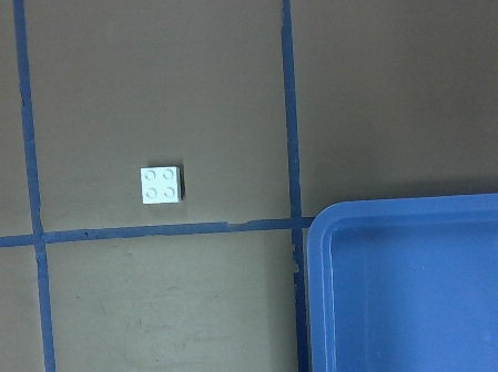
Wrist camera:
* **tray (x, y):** [459, 338]
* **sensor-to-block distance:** 19in.
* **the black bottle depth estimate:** Black bottle not found.
